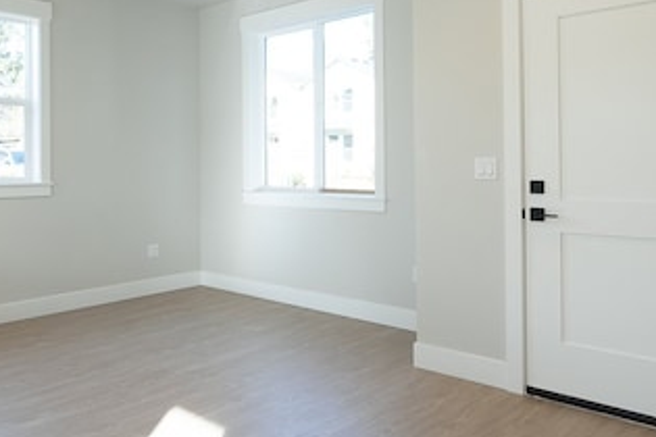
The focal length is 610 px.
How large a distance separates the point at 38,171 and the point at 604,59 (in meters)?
4.03

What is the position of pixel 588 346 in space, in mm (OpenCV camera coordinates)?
(1244, 610, 3275)

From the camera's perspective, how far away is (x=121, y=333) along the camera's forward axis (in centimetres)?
428

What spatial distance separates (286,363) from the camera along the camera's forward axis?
150 inches

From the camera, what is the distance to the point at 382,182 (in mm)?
4721

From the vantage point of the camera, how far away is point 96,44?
16.3 feet

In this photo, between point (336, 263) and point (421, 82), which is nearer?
point (421, 82)

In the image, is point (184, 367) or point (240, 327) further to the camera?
point (240, 327)

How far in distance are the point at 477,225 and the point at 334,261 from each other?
5.67 ft

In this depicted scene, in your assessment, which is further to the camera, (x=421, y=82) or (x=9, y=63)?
(x=9, y=63)

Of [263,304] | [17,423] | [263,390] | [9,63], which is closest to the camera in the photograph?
[17,423]

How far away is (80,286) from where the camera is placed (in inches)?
197

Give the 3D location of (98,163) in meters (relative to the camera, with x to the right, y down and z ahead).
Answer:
(-2.02, -0.48, 5.09)

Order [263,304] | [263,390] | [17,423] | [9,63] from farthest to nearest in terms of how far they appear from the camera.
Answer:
[263,304] → [9,63] → [263,390] → [17,423]

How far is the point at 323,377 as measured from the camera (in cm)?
359

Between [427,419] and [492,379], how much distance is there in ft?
2.08

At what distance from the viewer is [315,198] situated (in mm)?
5140

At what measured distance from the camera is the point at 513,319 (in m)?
3.45

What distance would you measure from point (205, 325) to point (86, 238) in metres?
1.39

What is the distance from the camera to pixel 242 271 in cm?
572

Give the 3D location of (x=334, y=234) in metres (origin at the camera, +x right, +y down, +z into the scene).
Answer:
(0.02, 0.11, 5.04)

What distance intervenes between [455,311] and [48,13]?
3.79m

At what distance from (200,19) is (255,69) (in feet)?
2.97
